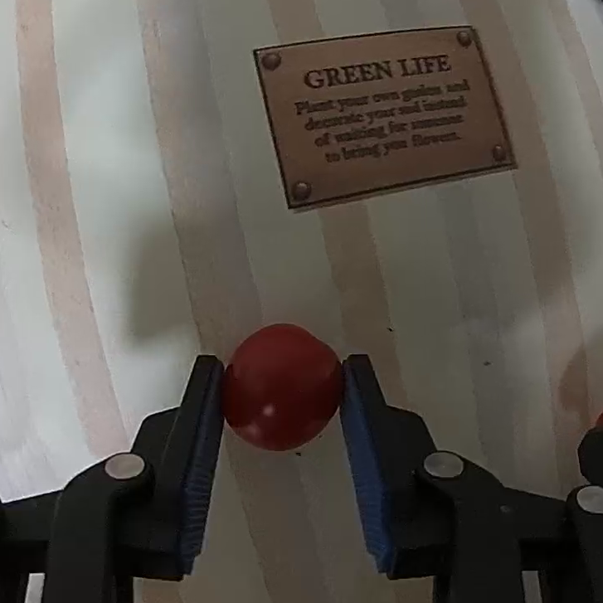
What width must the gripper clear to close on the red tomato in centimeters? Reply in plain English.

The red tomato has a width of 2.8 cm.

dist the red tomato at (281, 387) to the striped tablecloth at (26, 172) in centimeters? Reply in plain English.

Between the red tomato and the striped tablecloth, the distance is 8.8 cm.

